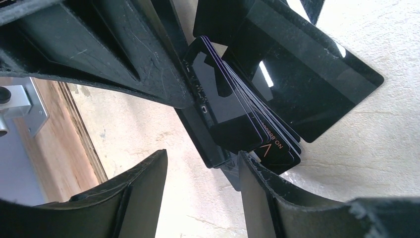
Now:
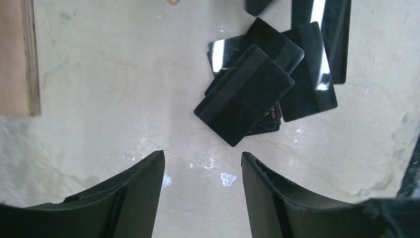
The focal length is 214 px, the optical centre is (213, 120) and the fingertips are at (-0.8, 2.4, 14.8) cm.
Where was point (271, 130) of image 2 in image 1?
[291, 165]
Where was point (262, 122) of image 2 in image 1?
[270, 159]
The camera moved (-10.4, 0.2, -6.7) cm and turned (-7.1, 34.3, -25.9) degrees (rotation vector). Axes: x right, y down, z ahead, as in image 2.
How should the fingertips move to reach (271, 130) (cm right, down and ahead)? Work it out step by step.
Same point in image 1: (291, 165)
Lens distortion: small
With the camera's turn undone = (291, 165) rotated by (7.1, -34.3, 25.9) degrees = (142, 137)
Shift in x = 142 - 271 = -129 px
Pixels from centre = 142 - 213 = -71 px
Depth = (focal length * move right - pixels from centre * move ahead) / shift = (214 * (-10.4) - (-71) * (-6.7)) / (-129) = (-2225.6 - 475.7) / (-129) = -2701.3 / (-129) = 20.9 cm
Right of the camera = (x - centre x) * depth / focal length = (271 - 213) * 20.9 / 214 = 5.7 cm
Down from the camera = (y - centre y) * depth / focal length = (130 - 120) * 20.9 / 214 = 1.0 cm
Offset = (right, down, depth) - fingertips = (5.7, 1.0, 20.9) - (-0.8, 2.4, 14.8) = (6.5, -1.4, 6.1) cm
Between the fingers? no
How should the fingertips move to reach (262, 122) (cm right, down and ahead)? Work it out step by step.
Same point in image 1: (270, 159)
Lens distortion: small
With the camera's turn undone = (270, 159) rotated by (7.1, -34.3, 25.9) degrees = (124, 125)
Shift in x = 124 - 262 = -138 px
Pixels from centre = 124 - 213 = -89 px
Depth = (focal length * move right - pixels from centre * move ahead) / shift = (214 * (-10.4) - (-89) * (-6.7)) / (-138) = (-2225.6 - 596.3) / (-138) = -2821.9 / (-138) = 20.4 cm
Right of the camera = (x - centre x) * depth / focal length = (262 - 213) * 20.4 / 214 = 4.7 cm
Down from the camera = (y - centre y) * depth / focal length = (122 - 120) * 20.4 / 214 = 0.2 cm
Offset = (right, down, depth) - fingertips = (4.7, 0.2, 20.4) - (-0.8, 2.4, 14.8) = (5.5, -2.2, 5.6) cm
Between the fingers? no
